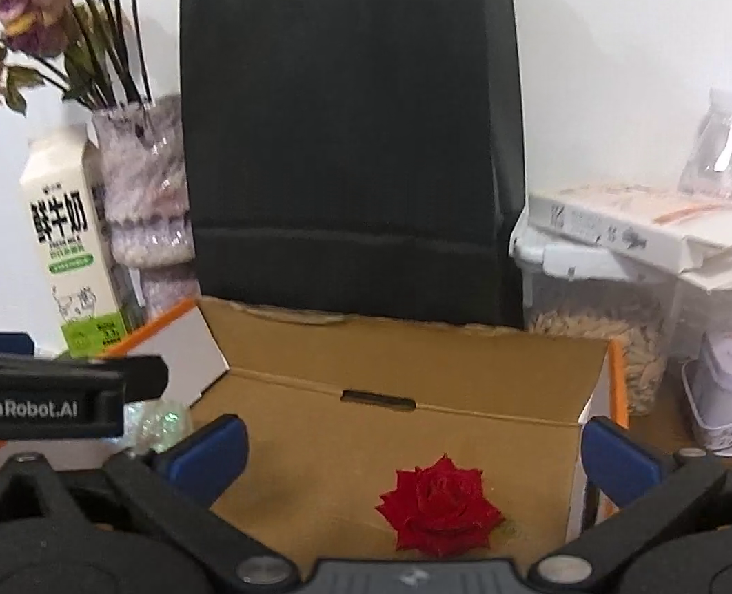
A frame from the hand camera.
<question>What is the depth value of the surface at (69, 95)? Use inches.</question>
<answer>About 15.5 in from the camera.</answer>
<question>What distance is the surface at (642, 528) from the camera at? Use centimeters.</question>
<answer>About 6.0 cm from the camera.</answer>
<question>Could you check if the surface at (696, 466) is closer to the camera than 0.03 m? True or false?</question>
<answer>false</answer>
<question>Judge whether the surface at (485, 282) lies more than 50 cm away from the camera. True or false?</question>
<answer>false</answer>
